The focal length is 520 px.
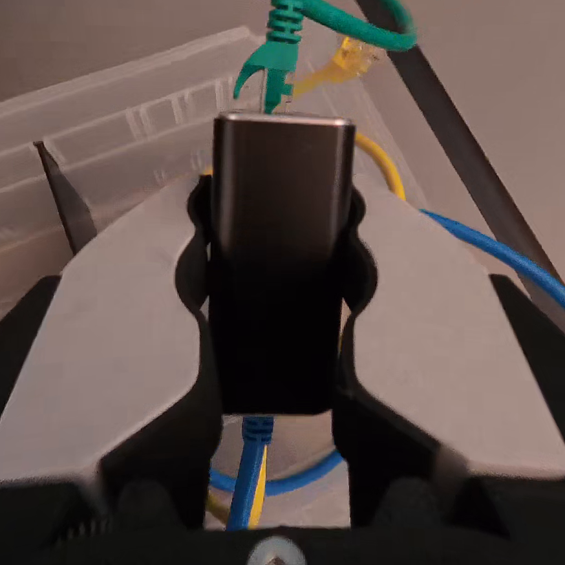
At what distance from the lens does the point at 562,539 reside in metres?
0.06

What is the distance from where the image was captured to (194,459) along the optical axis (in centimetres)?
7.9

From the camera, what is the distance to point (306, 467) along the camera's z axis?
0.29m

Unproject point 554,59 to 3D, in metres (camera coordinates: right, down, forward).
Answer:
(0.196, -0.162, 0.353)

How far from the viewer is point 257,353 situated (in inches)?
4.42

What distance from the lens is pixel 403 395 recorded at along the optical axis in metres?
0.07

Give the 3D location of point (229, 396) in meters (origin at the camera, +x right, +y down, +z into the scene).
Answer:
(-0.011, 0.023, 0.116)

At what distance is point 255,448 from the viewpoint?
137 mm

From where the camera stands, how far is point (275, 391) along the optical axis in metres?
0.12

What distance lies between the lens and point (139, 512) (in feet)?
0.20

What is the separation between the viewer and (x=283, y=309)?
10.9cm

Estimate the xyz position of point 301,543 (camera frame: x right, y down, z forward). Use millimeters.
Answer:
(2, 25, 57)
